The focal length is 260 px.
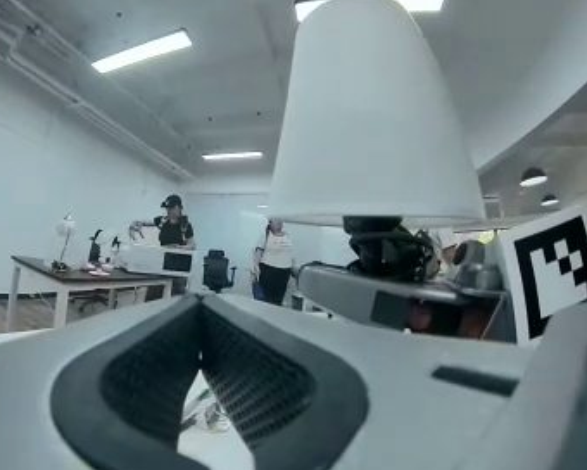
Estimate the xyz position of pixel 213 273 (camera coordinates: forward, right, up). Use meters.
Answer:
(4.796, -1.451, -0.765)

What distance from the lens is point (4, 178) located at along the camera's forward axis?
1761 mm

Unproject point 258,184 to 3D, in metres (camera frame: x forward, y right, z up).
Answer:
(5.697, -0.748, 1.110)

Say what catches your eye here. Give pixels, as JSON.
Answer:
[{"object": "shade", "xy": [375, 116]}]

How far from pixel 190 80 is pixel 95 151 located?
1963 millimetres

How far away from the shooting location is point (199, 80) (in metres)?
3.414

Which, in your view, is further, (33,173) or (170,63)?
(170,63)

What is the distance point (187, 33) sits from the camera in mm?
1623

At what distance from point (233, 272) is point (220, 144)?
115.65 inches

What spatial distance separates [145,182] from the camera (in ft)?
14.781

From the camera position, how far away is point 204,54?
2.848 meters

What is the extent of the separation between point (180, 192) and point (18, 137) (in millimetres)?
3897

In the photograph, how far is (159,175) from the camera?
492.5cm

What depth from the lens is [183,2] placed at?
1.918 m

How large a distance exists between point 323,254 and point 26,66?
18.791ft

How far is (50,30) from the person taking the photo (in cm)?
119.1

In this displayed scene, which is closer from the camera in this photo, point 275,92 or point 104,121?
point 104,121

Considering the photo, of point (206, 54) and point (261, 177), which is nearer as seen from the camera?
point (206, 54)
